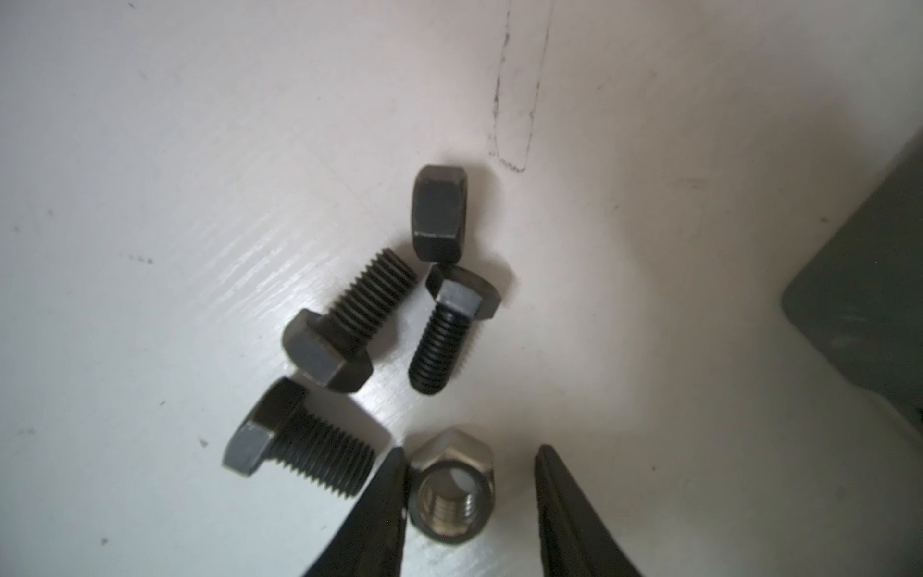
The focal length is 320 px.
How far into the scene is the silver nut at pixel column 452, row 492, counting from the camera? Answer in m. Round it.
0.10 m
